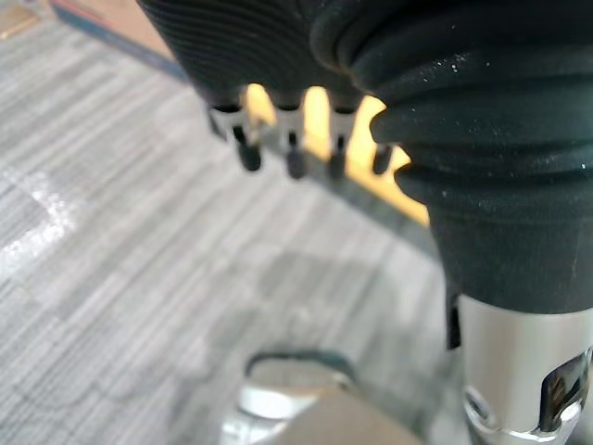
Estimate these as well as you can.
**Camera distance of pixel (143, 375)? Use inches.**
17.4 in

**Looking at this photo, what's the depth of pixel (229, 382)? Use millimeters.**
450 mm

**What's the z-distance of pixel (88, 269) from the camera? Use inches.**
19.4 in

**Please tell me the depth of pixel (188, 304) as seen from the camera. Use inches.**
19.2 in

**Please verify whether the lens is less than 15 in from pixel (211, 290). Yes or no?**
no

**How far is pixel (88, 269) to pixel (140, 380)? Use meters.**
0.215 m

